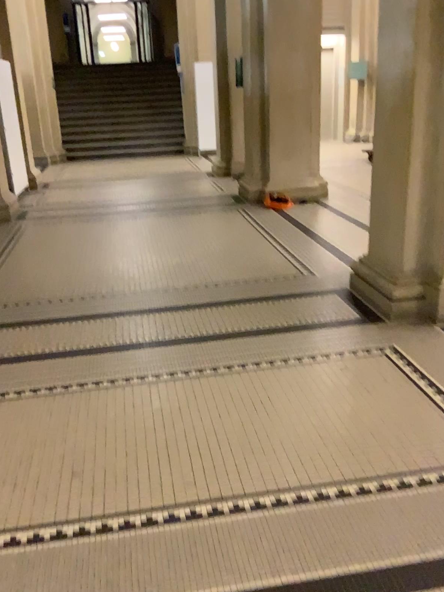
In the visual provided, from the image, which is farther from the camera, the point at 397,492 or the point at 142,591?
the point at 397,492

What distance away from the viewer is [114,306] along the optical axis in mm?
4401

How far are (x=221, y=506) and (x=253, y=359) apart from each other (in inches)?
50.7

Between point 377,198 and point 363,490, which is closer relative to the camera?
point 363,490

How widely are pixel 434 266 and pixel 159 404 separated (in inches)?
74.9

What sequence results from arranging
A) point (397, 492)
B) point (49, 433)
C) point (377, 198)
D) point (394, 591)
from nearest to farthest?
point (394, 591) → point (397, 492) → point (49, 433) → point (377, 198)

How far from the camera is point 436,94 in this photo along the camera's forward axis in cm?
341

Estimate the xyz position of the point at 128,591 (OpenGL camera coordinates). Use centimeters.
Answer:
(-29, -91, -185)

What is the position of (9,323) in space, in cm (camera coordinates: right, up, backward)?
(-146, -19, -413)

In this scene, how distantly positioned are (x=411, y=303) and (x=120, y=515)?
235 centimetres

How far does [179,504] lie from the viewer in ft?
7.35

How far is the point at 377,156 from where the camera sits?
12.6 ft

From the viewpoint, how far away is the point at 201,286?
4726mm

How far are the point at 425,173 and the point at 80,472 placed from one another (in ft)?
8.38

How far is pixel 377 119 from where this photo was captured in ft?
12.3

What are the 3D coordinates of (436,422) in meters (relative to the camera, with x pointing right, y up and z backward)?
(0.95, -0.56, -2.69)

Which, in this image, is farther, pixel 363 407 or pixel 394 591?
pixel 363 407

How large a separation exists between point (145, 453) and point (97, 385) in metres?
0.75

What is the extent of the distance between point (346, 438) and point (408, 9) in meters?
2.37

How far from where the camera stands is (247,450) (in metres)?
2.55

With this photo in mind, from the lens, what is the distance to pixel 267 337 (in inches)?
147

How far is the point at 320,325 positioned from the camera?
12.6ft

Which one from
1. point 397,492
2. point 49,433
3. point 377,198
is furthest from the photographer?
point 377,198
